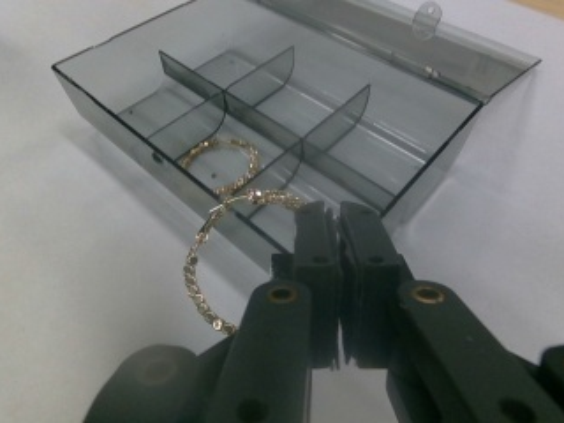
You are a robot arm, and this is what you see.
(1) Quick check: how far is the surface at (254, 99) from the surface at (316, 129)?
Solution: Approximately 2.4 inches.
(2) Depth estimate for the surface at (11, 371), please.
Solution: Approximately 6.2 inches.
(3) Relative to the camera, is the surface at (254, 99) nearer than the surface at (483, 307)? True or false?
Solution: False.
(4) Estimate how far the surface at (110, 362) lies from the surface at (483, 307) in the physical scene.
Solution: Approximately 6.3 inches.
